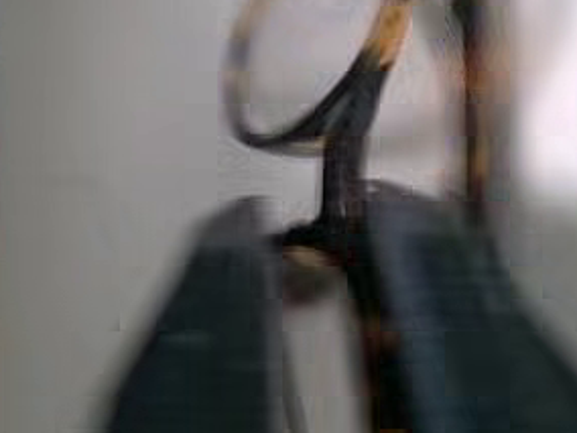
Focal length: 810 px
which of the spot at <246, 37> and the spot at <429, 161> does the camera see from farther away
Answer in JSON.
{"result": "spot at <246, 37>"}
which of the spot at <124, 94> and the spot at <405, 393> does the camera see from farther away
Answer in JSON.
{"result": "spot at <124, 94>"}
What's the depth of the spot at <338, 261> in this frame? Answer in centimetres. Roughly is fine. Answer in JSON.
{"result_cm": 11}
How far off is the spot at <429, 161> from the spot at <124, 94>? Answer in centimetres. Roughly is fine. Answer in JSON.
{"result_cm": 7}
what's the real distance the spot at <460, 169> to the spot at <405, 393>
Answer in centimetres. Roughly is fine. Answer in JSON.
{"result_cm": 6}
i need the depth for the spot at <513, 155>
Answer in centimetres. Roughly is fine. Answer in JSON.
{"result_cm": 12}
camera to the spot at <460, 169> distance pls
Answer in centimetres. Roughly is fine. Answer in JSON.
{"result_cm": 12}
